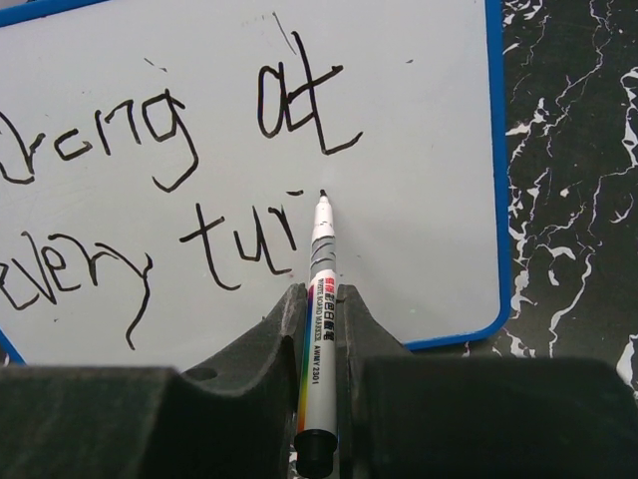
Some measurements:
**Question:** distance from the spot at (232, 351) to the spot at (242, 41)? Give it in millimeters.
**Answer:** Roughly 143 mm in a straight line.

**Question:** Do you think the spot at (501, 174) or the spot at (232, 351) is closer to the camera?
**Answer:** The spot at (232, 351), I think.

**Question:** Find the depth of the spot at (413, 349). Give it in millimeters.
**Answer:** 255 mm, roughly.

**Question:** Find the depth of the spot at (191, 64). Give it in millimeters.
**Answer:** About 188 mm.

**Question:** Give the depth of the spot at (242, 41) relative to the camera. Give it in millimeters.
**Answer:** About 182 mm.

